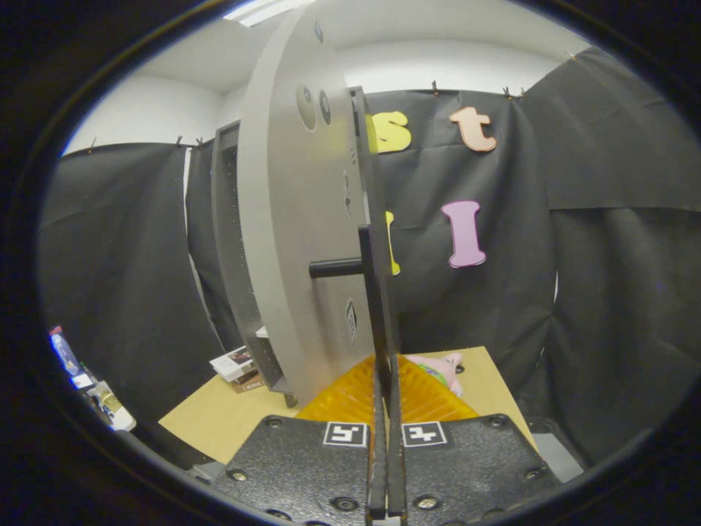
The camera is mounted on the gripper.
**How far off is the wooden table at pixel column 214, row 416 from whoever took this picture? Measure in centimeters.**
Its depth is about 55.6 centimeters.

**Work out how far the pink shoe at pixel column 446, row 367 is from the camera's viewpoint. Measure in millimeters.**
Somewhere near 608 millimeters.

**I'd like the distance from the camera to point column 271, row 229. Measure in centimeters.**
About 9.0 centimeters from the camera.

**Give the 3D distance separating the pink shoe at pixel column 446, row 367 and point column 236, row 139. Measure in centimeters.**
Estimated: 92.6 centimeters.

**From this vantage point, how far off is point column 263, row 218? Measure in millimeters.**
Close to 90 millimeters.

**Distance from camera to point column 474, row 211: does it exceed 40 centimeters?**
yes

